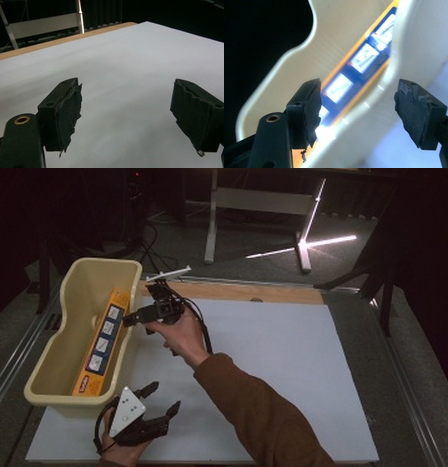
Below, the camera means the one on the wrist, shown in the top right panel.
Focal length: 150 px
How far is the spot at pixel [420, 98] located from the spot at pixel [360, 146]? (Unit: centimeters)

17.6 centimeters.

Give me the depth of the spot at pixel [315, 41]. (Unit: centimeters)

27.5 centimeters.

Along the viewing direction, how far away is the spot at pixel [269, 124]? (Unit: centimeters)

6.2 centimeters.

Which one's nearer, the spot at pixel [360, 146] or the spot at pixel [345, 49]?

The spot at pixel [360, 146].

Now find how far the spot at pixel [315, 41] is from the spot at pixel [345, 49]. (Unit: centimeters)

6.7 centimeters.

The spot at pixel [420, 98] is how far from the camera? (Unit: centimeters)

7.1 centimeters.

